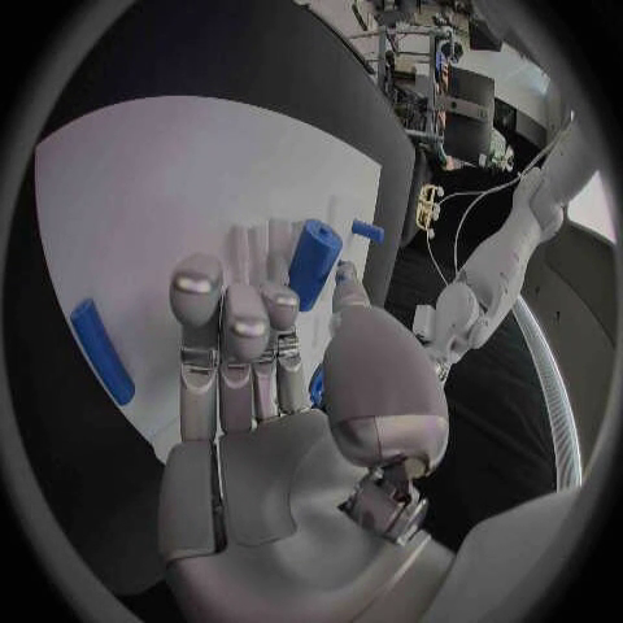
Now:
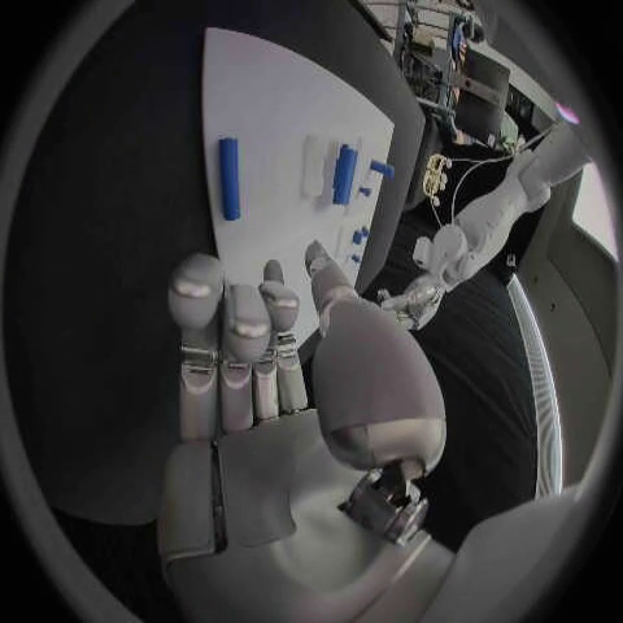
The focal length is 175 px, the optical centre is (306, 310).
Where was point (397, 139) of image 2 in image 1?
[386, 183]
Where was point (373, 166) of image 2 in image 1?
[356, 229]
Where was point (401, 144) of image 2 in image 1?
[391, 188]
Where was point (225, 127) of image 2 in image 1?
[77, 287]
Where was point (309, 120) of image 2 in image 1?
[226, 203]
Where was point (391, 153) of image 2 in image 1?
[380, 203]
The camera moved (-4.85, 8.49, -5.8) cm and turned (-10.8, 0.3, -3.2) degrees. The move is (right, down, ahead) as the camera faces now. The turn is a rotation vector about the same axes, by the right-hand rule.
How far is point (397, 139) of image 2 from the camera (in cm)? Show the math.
In image 1: (386, 183)
Lens distortion: too large to triangulate
Depth by eye ≈ 31.5 cm
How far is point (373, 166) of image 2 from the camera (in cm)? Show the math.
In image 1: (356, 229)
Lens distortion: too large to triangulate
Depth by eye ≈ 25.8 cm
